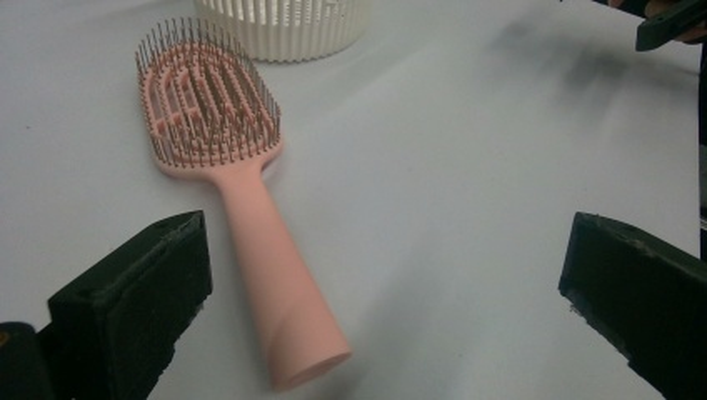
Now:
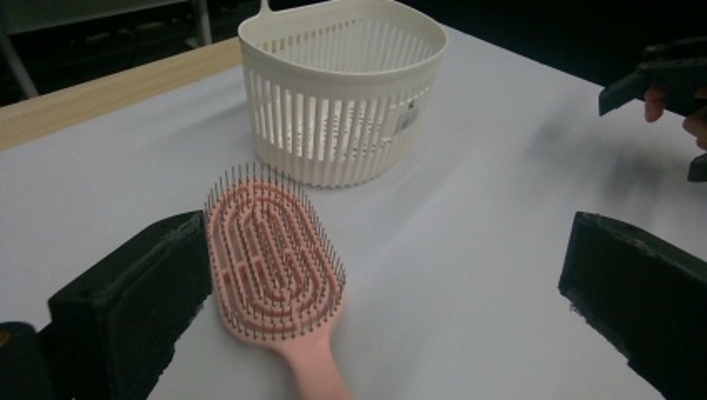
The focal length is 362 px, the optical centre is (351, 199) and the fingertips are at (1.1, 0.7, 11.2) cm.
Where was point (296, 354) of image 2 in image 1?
[224, 177]
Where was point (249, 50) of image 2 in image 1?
out of view
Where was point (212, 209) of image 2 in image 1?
[147, 66]
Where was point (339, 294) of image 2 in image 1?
[275, 137]
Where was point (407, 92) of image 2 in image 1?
out of view
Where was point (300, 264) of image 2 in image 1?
[238, 114]
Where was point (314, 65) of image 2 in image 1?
out of view
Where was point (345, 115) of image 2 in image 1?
out of view
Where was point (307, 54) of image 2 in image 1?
out of view
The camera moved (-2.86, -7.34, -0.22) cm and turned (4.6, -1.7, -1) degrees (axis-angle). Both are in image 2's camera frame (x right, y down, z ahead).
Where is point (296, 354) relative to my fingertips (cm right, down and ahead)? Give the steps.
Same point in image 1: (224, 177)
Lens distortion: small
With the camera's turn undone = (224, 177) rotated by (-4.6, 1.7, 1) degrees = (236, 204)
Parallax in y = 204 - 354 = -150 px
Pixels from centre = 204 - 199 = 5 px
Depth = (focal length * move down - pixels from centre * move ahead) / parallax = (362 * (-7.34) - 5 * (-0.22)) / (-150) = (-2657.08 - (-1.1)) / (-150) = -2655.98 / (-150) = 17.7 cm
Right of the camera = (x - centre x) * depth / focal length = (296 - 351) * 17.7 / 362 = -2.7 cm
Down from the camera = (y - centre y) * depth / focal length = (354 - 199) * 17.7 / 362 = 7.6 cm
Offset = (right, down, depth) - fingertips = (-2.7, 7.6, 17.7) - (1.1, 0.7, 11.2) = (-3.8, 6.9, 6.5) cm
Between the fingers? no
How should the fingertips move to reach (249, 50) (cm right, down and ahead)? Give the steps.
Same point in image 1: out of view, so can't triangulate
Estimated depth ~ 21.9 cm
Right of the camera = (x - centre x) * depth / focal length = (249 - 351) * 21.9 / 362 = -6.2 cm
Down from the camera = (y - centre y) * depth / focal length = (50 - 199) * 21.9 / 362 = -9.0 cm
Offset = (right, down, depth) - fingertips = (-6.2, -9.0, 21.9) - (1.1, 0.7, 11.2) = (-7.3, -9.7, 10.7) cm
Between the fingers? no
